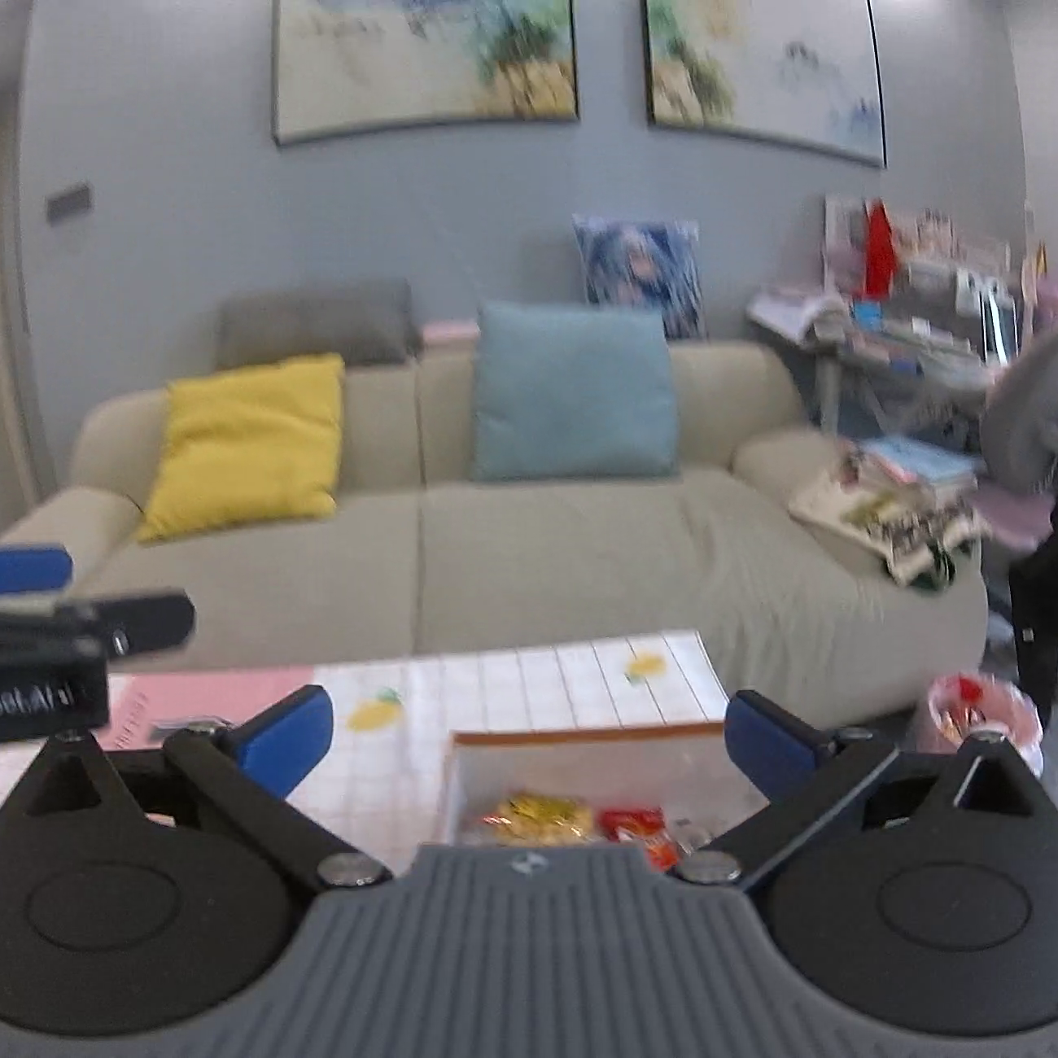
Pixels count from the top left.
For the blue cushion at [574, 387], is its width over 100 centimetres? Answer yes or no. no
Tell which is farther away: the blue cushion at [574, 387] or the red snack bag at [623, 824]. the blue cushion
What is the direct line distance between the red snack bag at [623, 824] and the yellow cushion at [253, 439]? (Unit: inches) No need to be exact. 42 inches
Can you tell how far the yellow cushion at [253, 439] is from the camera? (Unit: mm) 1189 millimetres
